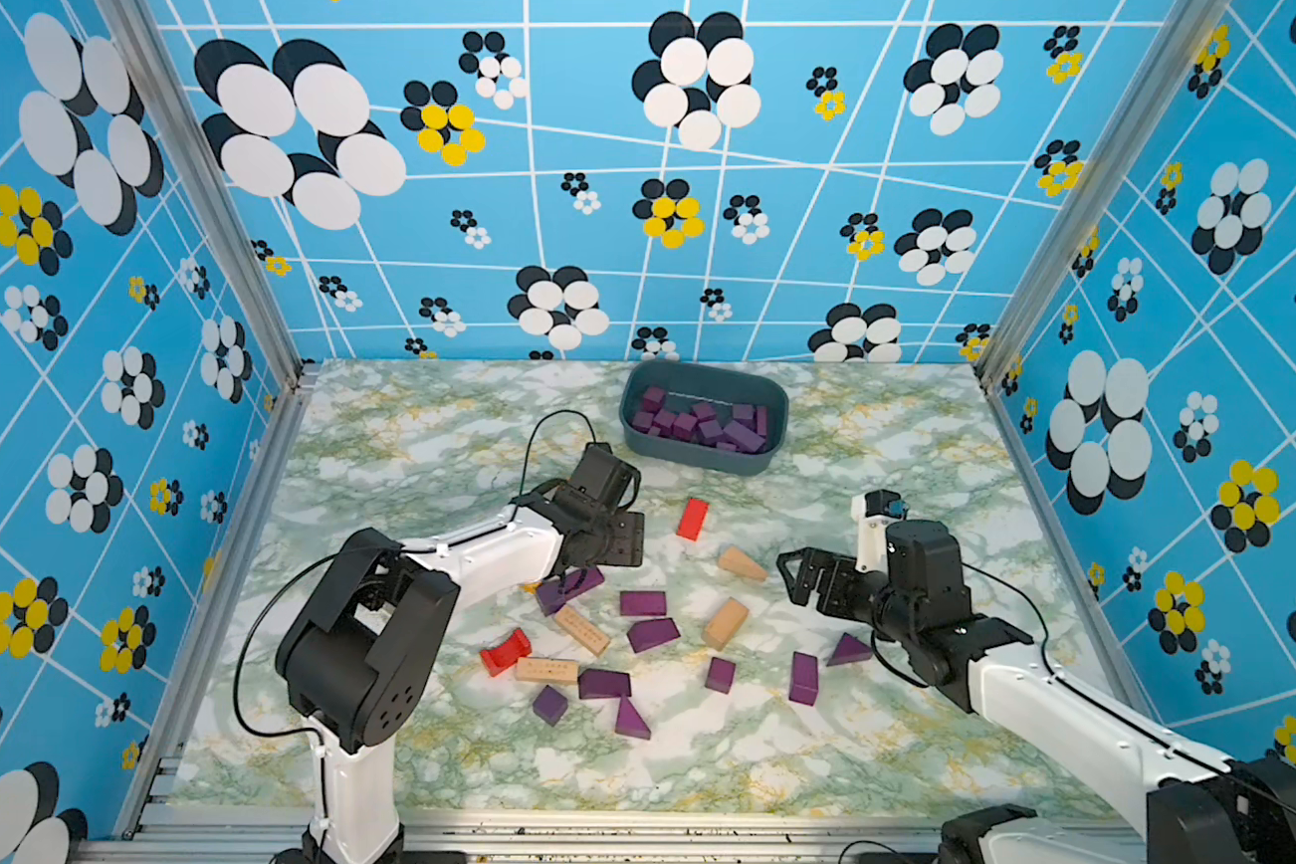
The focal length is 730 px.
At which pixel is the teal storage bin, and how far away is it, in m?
(710, 419), 1.123 m
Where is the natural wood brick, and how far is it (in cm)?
(729, 618), 92.9 cm
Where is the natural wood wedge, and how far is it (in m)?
(734, 559), 0.977 m
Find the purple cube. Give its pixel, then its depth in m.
(722, 673), 0.880 m
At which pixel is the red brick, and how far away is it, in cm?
(693, 515), 104.4 cm
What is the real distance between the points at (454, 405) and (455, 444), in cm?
8.4
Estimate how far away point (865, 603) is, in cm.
76.3
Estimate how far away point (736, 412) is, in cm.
113.2
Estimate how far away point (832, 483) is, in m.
1.09
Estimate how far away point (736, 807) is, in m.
0.81
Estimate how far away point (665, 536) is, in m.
1.03
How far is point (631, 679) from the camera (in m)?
0.90
